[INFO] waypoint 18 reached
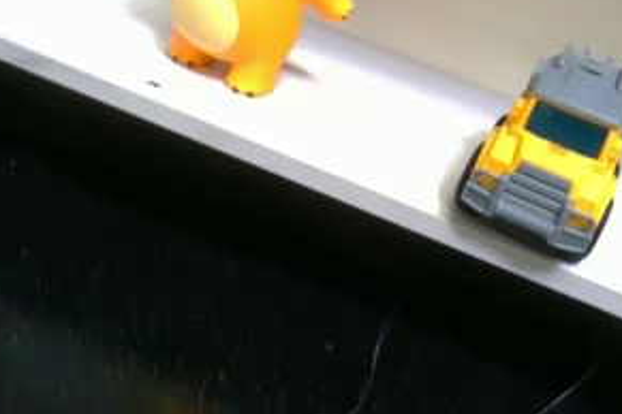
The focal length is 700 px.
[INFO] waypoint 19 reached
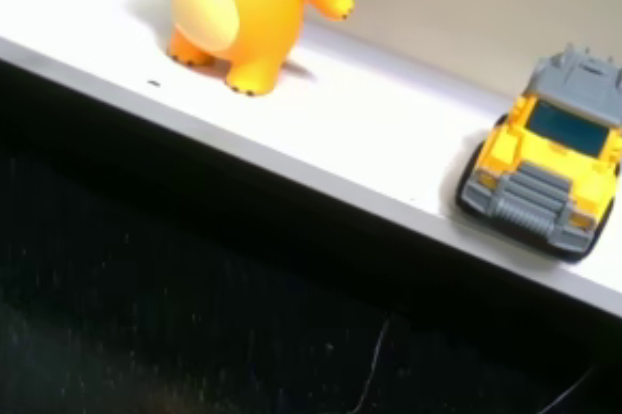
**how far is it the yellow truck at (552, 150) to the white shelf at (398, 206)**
Approx. 7.1 centimeters.

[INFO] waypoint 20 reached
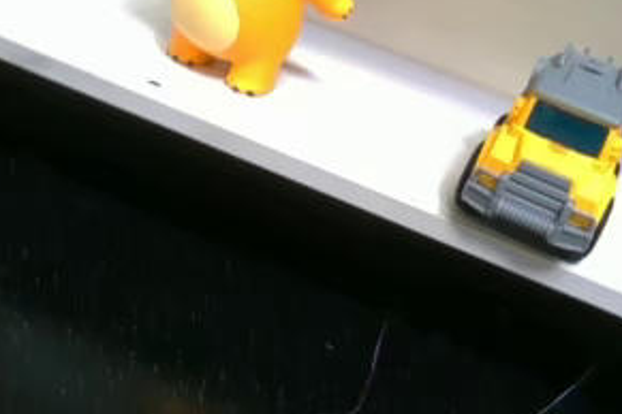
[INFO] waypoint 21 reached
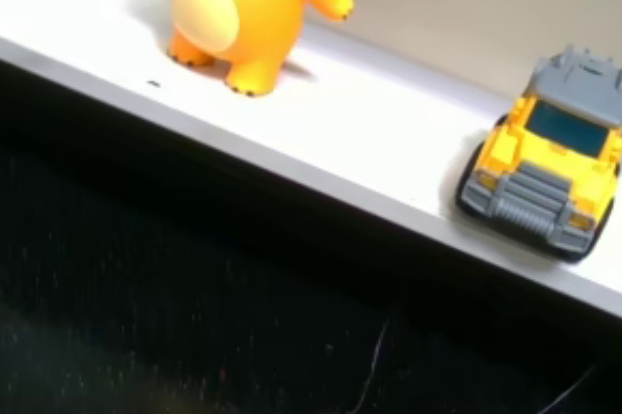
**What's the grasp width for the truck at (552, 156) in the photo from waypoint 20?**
Approx. 5.5 centimeters.

